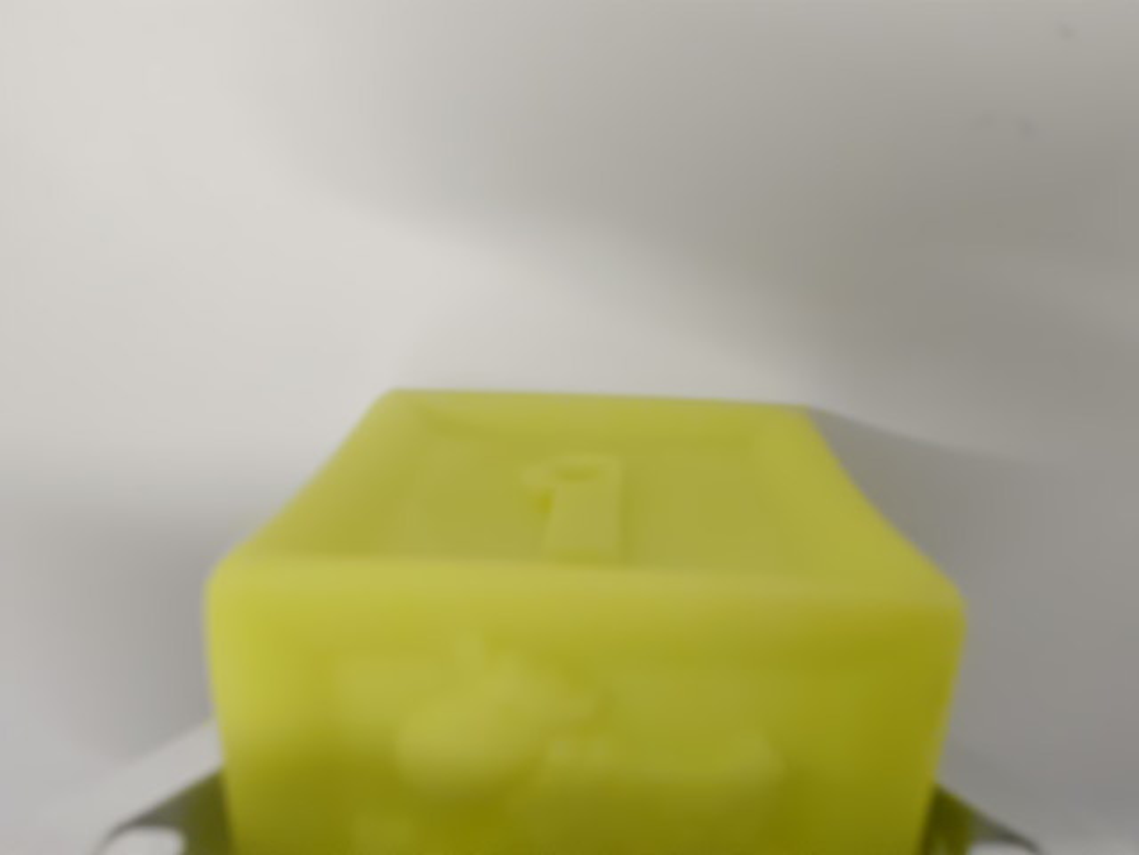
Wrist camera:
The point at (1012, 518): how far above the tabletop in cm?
around 0.0 centimetres
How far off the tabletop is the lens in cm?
around 11.4 centimetres
